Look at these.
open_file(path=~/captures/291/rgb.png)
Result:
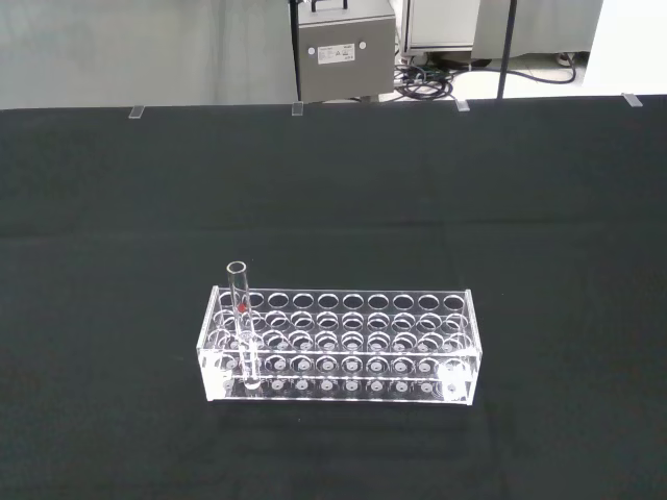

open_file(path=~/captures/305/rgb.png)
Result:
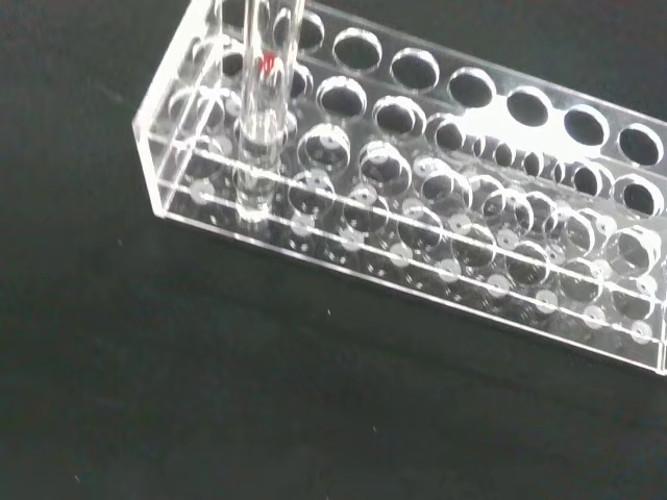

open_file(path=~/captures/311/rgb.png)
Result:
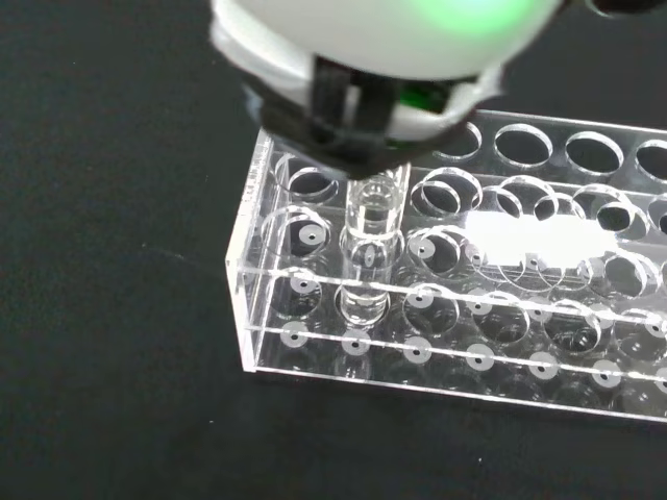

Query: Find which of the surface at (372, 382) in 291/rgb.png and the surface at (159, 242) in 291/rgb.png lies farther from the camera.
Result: The surface at (159, 242) in 291/rgb.png
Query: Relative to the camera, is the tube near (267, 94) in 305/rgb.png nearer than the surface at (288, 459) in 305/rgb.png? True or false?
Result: True
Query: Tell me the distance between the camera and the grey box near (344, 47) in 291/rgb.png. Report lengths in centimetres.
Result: About 196.9 centimeters
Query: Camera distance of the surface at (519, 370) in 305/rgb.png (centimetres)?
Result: About 28.9 centimeters
